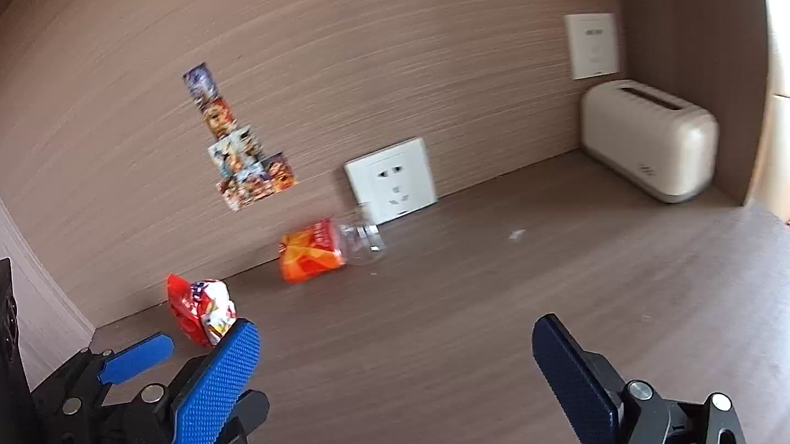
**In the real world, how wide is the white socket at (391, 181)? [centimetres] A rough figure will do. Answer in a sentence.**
The span of the white socket at (391, 181) from edge to edge is 9 cm.

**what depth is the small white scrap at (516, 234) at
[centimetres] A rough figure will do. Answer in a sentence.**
The small white scrap at (516, 234) lies at roughly 32 cm from the camera.

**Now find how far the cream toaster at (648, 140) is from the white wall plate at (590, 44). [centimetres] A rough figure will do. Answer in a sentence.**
The Euclidean distance from the white wall plate at (590, 44) to the cream toaster at (648, 140) measures 15 cm.

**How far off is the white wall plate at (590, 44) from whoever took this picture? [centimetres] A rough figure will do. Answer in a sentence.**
In camera coordinates, the white wall plate at (590, 44) has a depth of 33 cm.

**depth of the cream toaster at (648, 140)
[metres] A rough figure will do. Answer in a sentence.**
The z-distance from the camera to the cream toaster at (648, 140) is 0.27 m.

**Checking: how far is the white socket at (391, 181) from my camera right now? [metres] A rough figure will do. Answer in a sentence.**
From the lens, the white socket at (391, 181) is about 0.37 m away.

